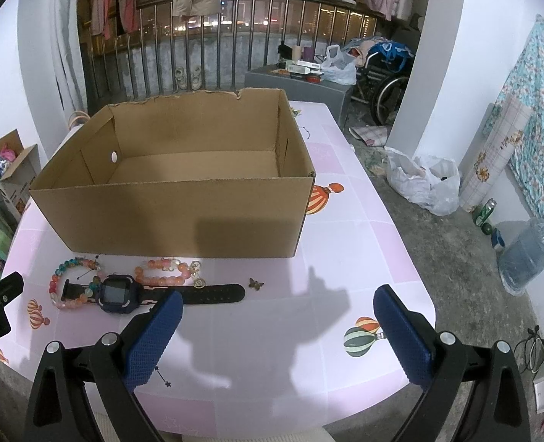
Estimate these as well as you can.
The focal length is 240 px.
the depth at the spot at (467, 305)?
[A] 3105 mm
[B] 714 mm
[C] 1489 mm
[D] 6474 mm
[B]
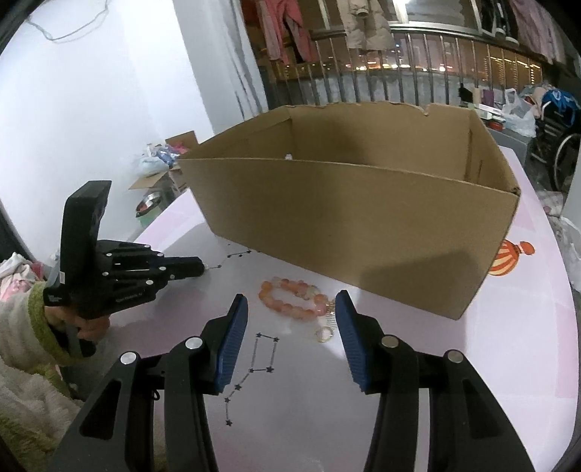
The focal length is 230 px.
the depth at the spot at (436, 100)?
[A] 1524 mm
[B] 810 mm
[A]
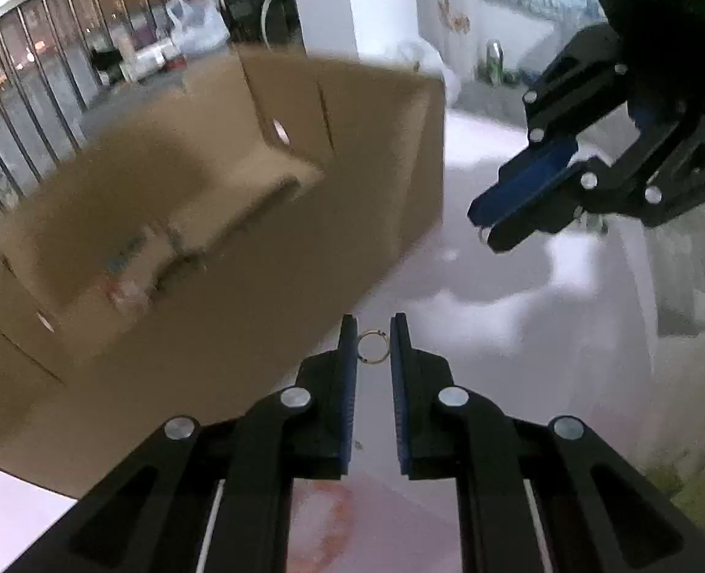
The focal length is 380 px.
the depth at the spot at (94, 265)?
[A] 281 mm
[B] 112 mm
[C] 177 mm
[A]
